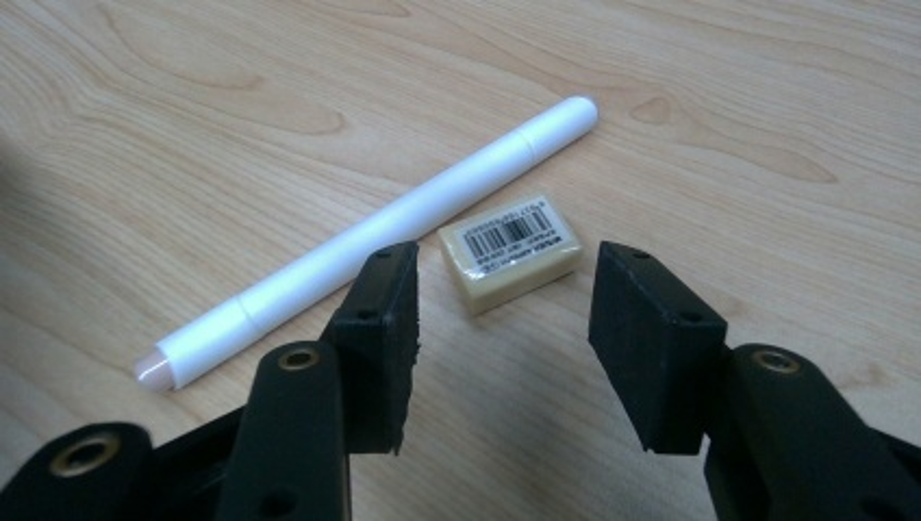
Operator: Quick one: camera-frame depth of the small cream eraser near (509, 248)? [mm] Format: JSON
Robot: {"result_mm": 121}
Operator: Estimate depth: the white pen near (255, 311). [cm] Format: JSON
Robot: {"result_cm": 11.8}
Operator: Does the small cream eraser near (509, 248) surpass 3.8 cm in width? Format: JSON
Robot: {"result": false}
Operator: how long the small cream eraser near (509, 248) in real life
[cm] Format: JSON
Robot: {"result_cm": 3.3}
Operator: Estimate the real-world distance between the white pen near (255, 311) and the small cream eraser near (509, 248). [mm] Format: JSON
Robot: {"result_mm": 66}
